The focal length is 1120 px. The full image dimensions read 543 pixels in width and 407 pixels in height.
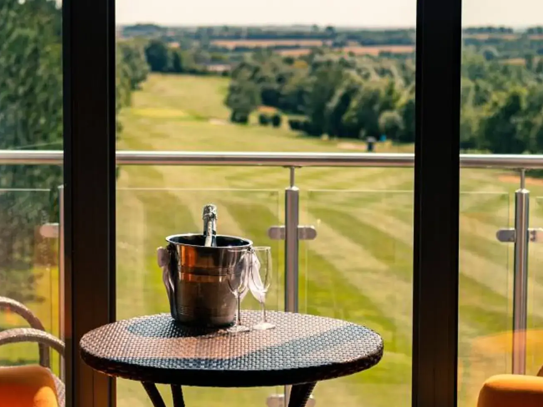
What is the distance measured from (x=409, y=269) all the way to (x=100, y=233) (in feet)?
3.24

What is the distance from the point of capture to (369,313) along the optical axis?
385 centimetres

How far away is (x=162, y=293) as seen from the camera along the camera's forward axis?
3.72 m

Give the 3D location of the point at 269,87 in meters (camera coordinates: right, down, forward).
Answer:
(-0.01, -0.52, 5.03)

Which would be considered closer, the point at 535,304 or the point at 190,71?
the point at 535,304

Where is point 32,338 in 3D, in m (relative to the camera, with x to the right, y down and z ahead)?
(-0.72, 0.40, 3.42)

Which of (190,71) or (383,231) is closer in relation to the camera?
(383,231)

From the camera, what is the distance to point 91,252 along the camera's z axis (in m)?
3.46

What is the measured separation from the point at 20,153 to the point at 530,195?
1578 millimetres

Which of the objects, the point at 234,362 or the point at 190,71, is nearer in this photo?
the point at 234,362

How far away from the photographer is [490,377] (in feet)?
10.7

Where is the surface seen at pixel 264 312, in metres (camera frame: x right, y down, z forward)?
(-0.02, 0.31, 3.20)

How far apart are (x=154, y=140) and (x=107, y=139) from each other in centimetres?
141

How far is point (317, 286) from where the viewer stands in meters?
3.98

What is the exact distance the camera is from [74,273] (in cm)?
347

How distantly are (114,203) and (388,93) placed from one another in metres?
1.79

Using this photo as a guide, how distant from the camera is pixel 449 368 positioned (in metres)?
3.45

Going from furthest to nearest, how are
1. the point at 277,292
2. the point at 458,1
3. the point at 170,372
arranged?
1. the point at 277,292
2. the point at 458,1
3. the point at 170,372

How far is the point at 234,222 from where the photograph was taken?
3.97 metres

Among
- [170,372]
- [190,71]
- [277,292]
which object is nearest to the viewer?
[170,372]

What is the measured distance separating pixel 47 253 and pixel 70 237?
10 centimetres

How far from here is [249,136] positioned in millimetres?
5051

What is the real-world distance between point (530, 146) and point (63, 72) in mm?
1448
